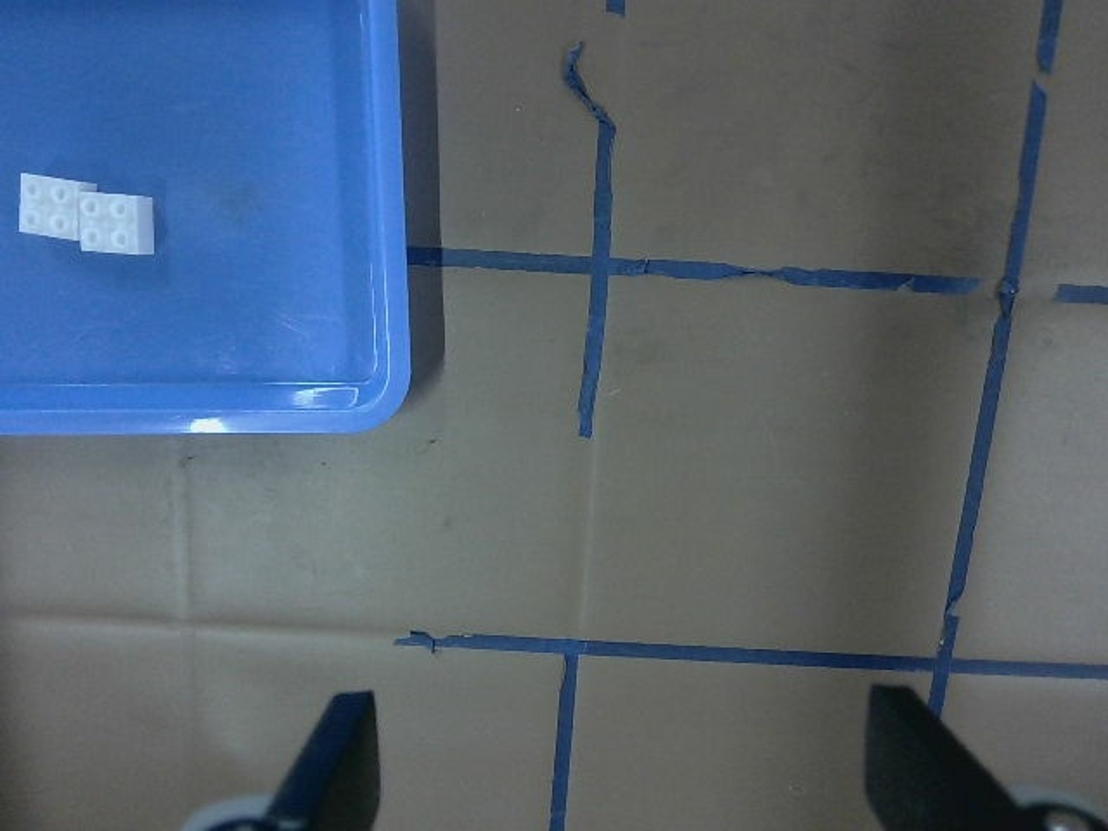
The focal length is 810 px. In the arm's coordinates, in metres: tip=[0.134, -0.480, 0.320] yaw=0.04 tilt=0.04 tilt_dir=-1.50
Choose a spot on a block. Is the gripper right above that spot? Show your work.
Block: pixel (47, 199)
Spot straight below the gripper: (578, 431)
Offset right in the picture: about -0.289 m
Offset up in the picture: about 0.141 m
Picture right, in the arm's axes = (cos(yaw), sin(yaw)) = (cos(0.04), sin(0.04)) = (0.999, 0.040)
Picture up, in the arm's axes = (-sin(yaw), cos(yaw)) = (-0.040, 0.999)
Move = offset right * picture right + offset up * picture up = -0.289 * (0.999, 0.040) + 0.141 * (-0.040, 0.999) = (-0.294, 0.129) m
Goal = tip + move = (0.134, -0.480) + (-0.294, 0.129) = (-0.160, -0.351) m
Length of the move = sqrt((-0.294)^2 + 0.129^2) = 0.321 m
Lined up (within 0.02 m)? 0.321 >= 0.02, so no
